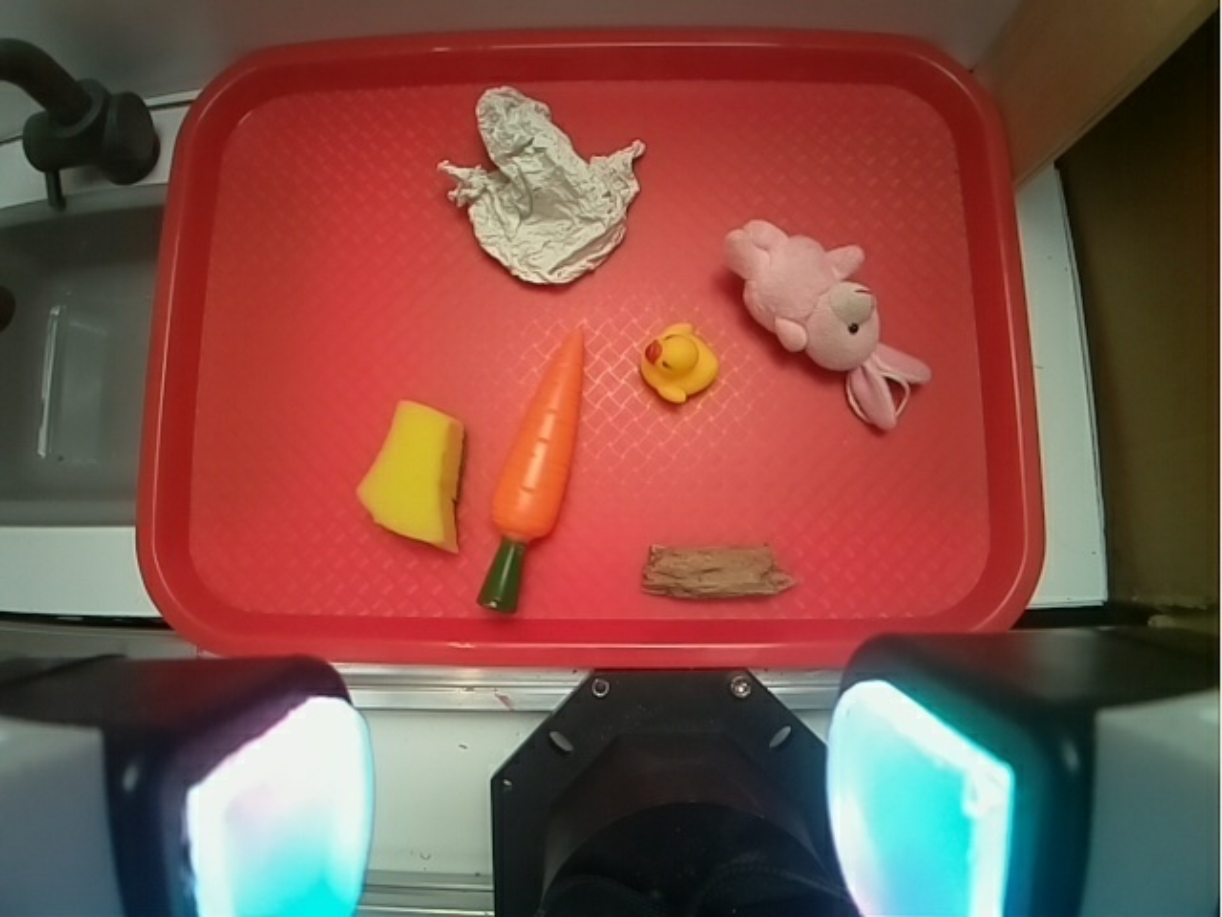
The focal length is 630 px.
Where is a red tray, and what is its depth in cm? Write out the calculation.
Position in the image: (174, 383)
Edges: (152, 346), (1029, 351)
Size in the image = sqrt((1029 - 152)**2 + (351 - 346)**2) = 877 px
Actual size ~ 43.8 cm
Depth = focal length * actual size / size in the image = 630 * 43.8 / 877 = 31.5 cm
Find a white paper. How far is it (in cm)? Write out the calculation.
Position in the image: (543, 190)
Edges: (504, 266), (561, 130)
Size in the image = sqrt((561 - 504)**2 + (266 - 130)**2) = 147 px
Actual size ~ 7.1 cm
Depth = focal length * actual size / size in the image = 630 * 7.1 / 147 = 30.4 cm
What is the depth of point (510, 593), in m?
0.290
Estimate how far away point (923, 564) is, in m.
0.304
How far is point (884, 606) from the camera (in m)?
0.301
